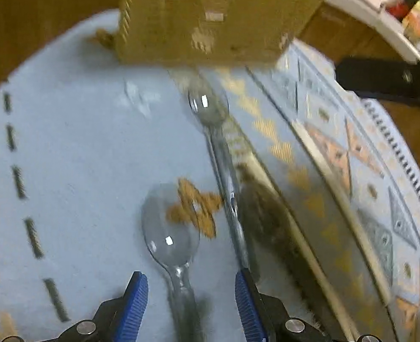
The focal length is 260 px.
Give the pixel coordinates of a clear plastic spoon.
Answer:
(219, 152)

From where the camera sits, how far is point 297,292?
0.160 m

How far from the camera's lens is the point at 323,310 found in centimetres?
15.9

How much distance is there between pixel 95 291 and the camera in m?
0.122

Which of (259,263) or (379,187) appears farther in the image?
(379,187)

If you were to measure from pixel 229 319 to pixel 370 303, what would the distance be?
13.9 centimetres

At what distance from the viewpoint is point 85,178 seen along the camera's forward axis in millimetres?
153

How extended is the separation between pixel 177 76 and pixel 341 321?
0.808 feet

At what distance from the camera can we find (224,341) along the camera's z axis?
129mm

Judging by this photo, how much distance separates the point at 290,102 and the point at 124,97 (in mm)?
167

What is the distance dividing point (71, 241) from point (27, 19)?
345mm

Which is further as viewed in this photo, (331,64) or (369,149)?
(331,64)

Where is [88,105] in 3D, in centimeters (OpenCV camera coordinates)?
(-9.1, -5.3, 18.1)

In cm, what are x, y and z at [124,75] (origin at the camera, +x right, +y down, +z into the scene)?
(-7.2, -8.6, 20.9)

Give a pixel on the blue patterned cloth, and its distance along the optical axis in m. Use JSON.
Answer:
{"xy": [75, 168], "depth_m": 0.153}

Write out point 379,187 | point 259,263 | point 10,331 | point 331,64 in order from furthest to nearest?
point 331,64 → point 379,187 → point 259,263 → point 10,331

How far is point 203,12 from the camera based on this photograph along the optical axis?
19.2 cm

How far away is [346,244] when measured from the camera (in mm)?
195

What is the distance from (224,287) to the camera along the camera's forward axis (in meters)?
0.147
